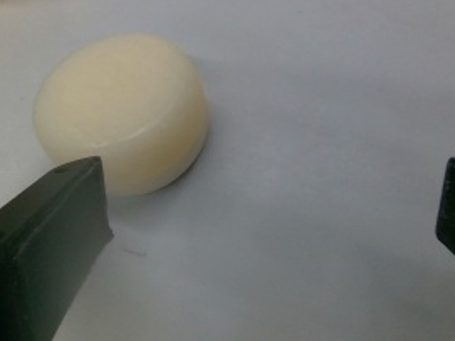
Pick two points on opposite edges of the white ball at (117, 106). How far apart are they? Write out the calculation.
Real span ~ 6.7 cm
Edges: (68, 57), (182, 171)
Span in pixels = sqrt((182 - 68)**2 + (171 - 57)**2) = 161 px
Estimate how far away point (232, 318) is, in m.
0.126
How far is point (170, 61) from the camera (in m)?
0.144
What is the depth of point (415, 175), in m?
0.143
